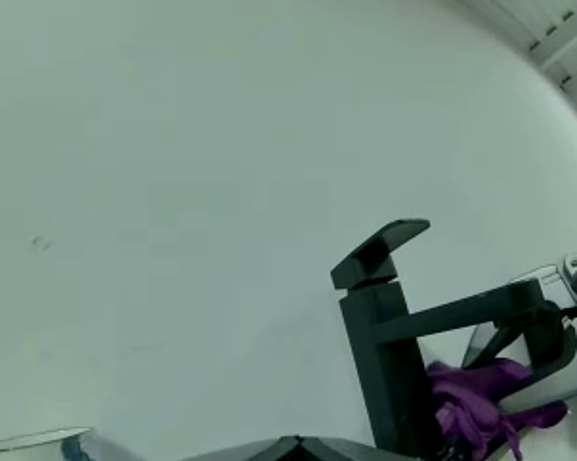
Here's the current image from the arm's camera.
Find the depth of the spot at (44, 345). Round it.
About 0.18 m
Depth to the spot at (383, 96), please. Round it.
About 0.46 m
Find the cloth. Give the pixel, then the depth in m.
(493, 400), 0.16 m
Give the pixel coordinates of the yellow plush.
Not visible
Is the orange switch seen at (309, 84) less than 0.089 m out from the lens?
Not found
